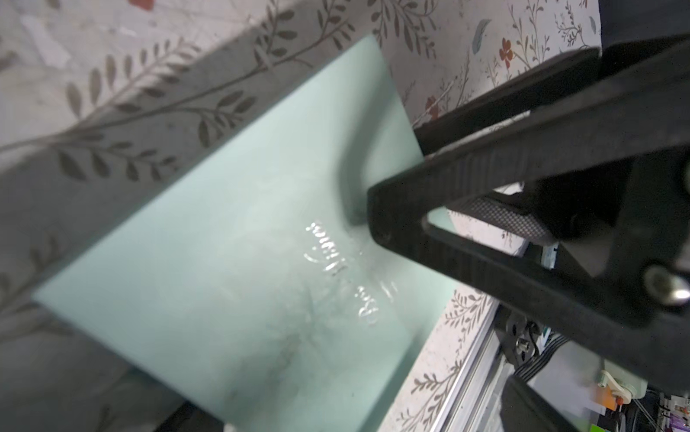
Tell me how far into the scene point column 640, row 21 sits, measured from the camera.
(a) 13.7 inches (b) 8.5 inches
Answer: a
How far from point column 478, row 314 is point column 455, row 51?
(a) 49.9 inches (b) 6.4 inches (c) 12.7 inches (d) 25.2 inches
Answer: b
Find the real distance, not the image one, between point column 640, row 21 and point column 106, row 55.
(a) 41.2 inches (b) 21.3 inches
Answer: b
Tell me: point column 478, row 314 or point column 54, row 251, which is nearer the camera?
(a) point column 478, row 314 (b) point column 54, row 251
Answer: b
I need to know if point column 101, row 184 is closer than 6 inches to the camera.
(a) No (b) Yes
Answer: b
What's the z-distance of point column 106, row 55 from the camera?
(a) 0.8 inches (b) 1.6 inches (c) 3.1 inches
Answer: c
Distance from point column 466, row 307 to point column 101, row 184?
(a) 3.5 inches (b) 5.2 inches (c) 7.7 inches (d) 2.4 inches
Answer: c
